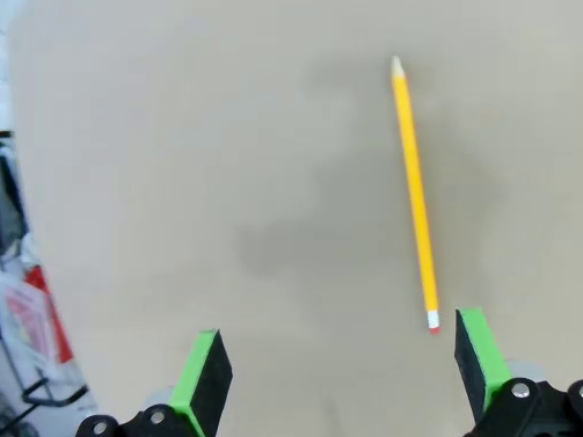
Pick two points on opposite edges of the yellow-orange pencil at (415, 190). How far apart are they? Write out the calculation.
Actual span ≈ 18.5 cm
Edge pixels: (396, 55), (436, 332)
Span in pixels = √((436 - 396)² + (332 - 55)²) = 280 px
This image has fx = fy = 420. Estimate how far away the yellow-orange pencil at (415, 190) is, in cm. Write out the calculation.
Distance from the camera = focal length × actual span / span in pixels = 420 × 18.5 / 280 = 27.8 cm
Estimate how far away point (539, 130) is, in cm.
24.8
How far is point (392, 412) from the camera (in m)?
0.294
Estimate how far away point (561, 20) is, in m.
0.233
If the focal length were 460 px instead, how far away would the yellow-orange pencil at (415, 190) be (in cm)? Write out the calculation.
Distance from the camera = focal length × actual span / span in pixels = 460 × 18.5 / 280 = 30.4 cm
